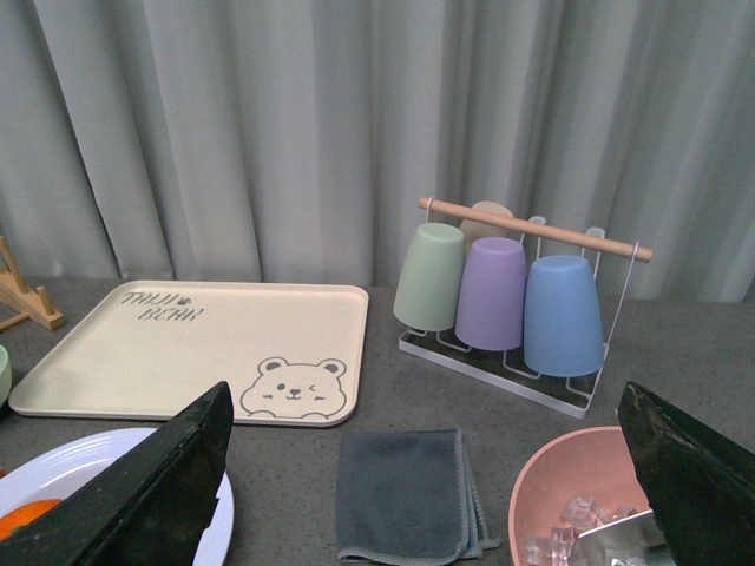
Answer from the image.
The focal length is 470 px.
Question: Please say whether the orange @ [21, 515] lies to the right of the robot's hand. Format: JSON
Answer: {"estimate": false}

Question: does the pink bowl @ [575, 471] fall within 70 cm of gripper tips
Format: JSON
Answer: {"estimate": true}

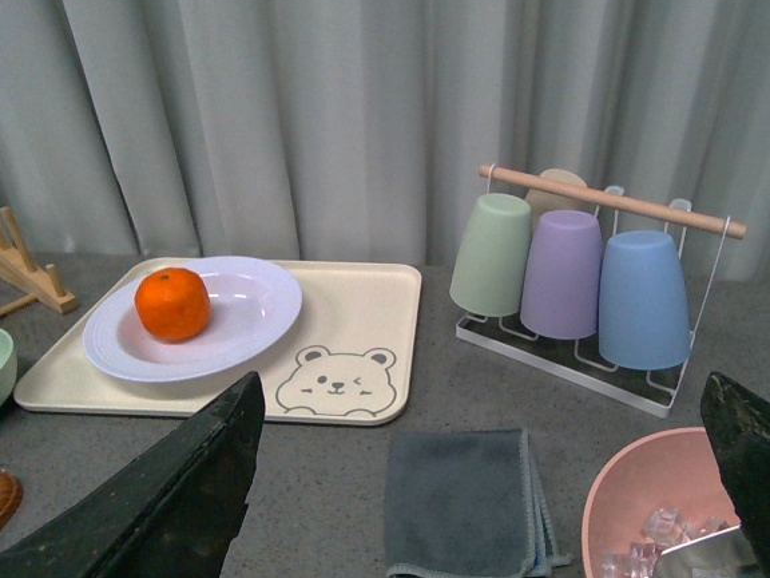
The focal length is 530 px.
Question: Please say whether the pink bowl @ [658, 474] lies to the right of the robot's hand. Format: JSON
Answer: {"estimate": true}

Question: does the dark grey cloth @ [468, 517] fall within 14 cm of gripper tips
Format: JSON
Answer: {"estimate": false}

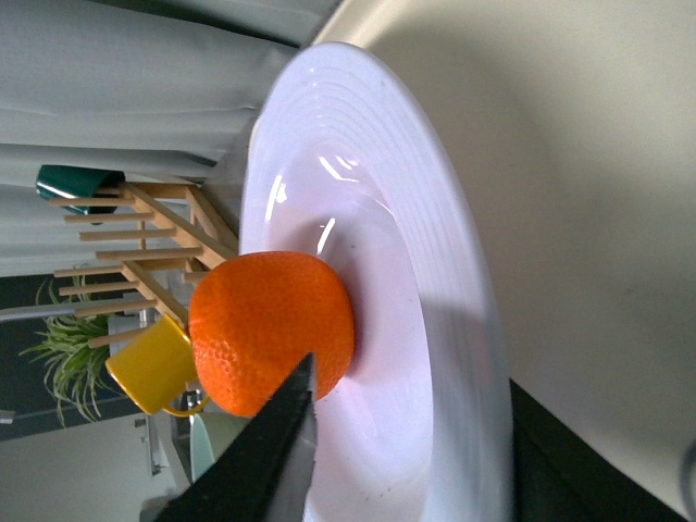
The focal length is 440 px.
Question: Please say whether the orange @ [266, 309] lies to the right of the robot's hand. Format: JSON
Answer: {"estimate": false}

